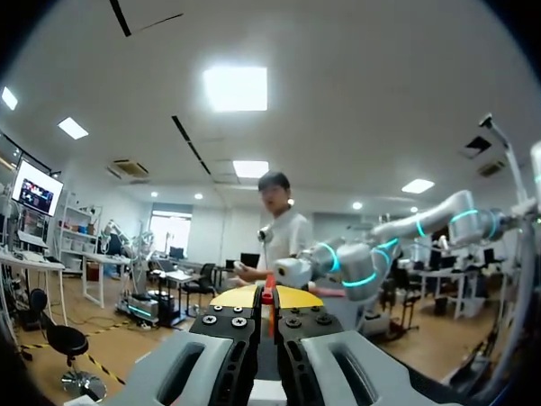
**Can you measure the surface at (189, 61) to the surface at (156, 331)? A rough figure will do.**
10ft

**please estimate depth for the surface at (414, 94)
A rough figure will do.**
4ft

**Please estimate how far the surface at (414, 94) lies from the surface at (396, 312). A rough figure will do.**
12ft

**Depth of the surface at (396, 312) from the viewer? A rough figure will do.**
8ft

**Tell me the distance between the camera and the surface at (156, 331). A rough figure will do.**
5ft

